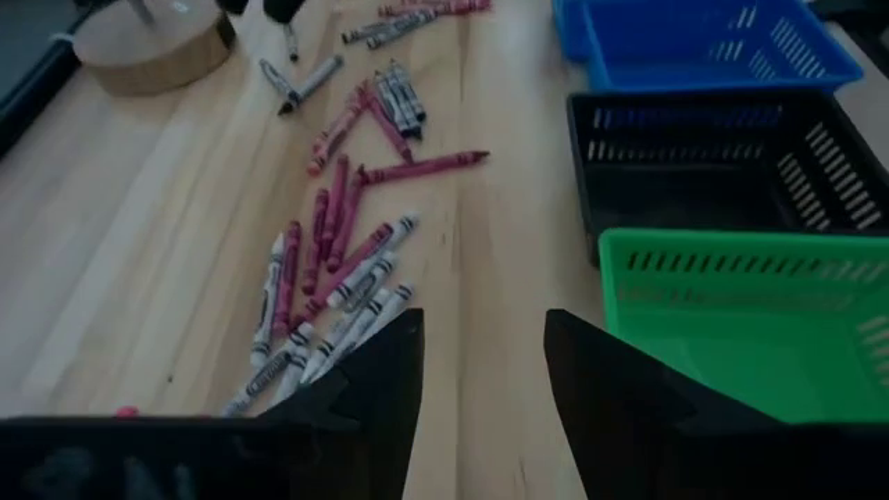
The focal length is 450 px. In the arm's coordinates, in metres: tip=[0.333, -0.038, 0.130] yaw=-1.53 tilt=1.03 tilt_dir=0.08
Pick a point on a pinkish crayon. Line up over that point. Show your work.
Pinkish crayon: at (295, 231)
Spot straight below the gripper: (488, 469)
Offset right in the image ≈ -0.119 m
Offset up in the image ≈ 0.145 m
Image right, in the arm's axes = (cos(yaw), sin(yaw)) = (cos(-1.53), sin(-1.53)) = (0.041, -0.999)
Image up, in the arm's axes = (-sin(yaw), cos(yaw)) = (0.999, 0.041)
Move = offset right · image right + offset up · image up = -0.119 · (0.041, -0.999) + 0.145 · (0.999, 0.041) = (0.140, 0.125) m
New position = tip + move = (0.333, -0.038) + (0.140, 0.125) = (0.473, 0.087) m
Length of the move = √(0.140² + 0.125²) = 0.188 m
Lined up already (within 0.02 m)? 0.188 ≥ 0.02, so no
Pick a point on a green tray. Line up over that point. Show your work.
Green tray: at (754, 307)
Spot straight below the gripper: (488, 469)
Offset right in the image ≈ 0.149 m
Offset up in the image ≈ 0.075 m
Image right, in the arm's axes = (cos(yaw), sin(yaw)) = (cos(-1.53), sin(-1.53)) = (0.041, -0.999)
Image up, in the arm's axes = (-sin(yaw), cos(yaw)) = (0.999, 0.041)
Move = offset right · image right + offset up · image up = 0.149 · (0.041, -0.999) + 0.075 · (0.999, 0.041) = (0.081, -0.146) m
New position = tip + move = (0.333, -0.038) + (0.081, -0.146) = (0.414, -0.184) m
Length of the move = √(0.081² + (-0.146)²) = 0.167 m
Lined up already (within 0.02 m)? 0.167 ≥ 0.02, so no
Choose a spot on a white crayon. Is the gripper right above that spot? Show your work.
White crayon: at (260, 349)
Spot straight below the gripper: (488, 469)
Offset right in the image ≈ -0.124 m
Offset up in the image ≈ 0.062 m
Image right, in the arm's axes = (cos(yaw), sin(yaw)) = (cos(-1.53), sin(-1.53)) = (0.041, -0.999)
Image up, in the arm's axes = (-sin(yaw), cos(yaw)) = (0.999, 0.041)
Move = offset right · image right + offset up · image up = -0.124 · (0.041, -0.999) + 0.062 · (0.999, 0.041) = (0.057, 0.126) m
New position = tip + move = (0.333, -0.038) + (0.057, 0.126) = (0.390, 0.088) m
Length of the move = √(0.057² + 0.126²) = 0.138 m
Lined up (within 0.02 m)? 0.138 ≥ 0.02, so no
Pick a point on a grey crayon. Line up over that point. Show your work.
Grey crayon: at (396, 68)
Spot straight below the gripper: (488, 469)
Offset right in the image ≈ -0.061 m
Offset up in the image ≈ 0.320 m
Image right, in the arm's axes = (cos(yaw), sin(yaw)) = (cos(-1.53), sin(-1.53)) = (0.041, -0.999)
Image up, in the arm's axes = (-sin(yaw), cos(yaw)) = (0.999, 0.041)
Move = offset right · image right + offset up · image up = -0.061 · (0.041, -0.999) + 0.320 · (0.999, 0.041) = (0.317, 0.074) m
New position = tip + move = (0.333, -0.038) + (0.317, 0.074) = (0.650, 0.036) m
Length of the move = √(0.317² + 0.074²) = 0.326 m
Lined up already (within 0.02 m)? 0.326 ≥ 0.02, so no
